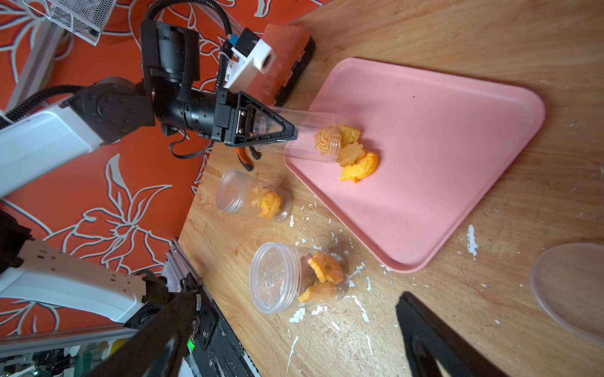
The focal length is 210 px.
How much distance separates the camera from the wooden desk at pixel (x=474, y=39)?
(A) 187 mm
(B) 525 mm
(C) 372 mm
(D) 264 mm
(D)
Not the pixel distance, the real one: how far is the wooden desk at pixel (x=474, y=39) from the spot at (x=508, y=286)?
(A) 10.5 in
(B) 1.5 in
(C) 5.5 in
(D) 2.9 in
(A)
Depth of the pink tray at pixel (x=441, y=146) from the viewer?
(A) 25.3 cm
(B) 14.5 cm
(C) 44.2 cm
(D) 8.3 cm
(A)
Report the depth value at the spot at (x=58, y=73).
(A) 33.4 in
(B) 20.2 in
(B)
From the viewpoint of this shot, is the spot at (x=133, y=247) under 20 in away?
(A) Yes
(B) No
(B)
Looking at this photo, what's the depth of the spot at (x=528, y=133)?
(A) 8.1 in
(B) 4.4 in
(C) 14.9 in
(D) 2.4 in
(A)
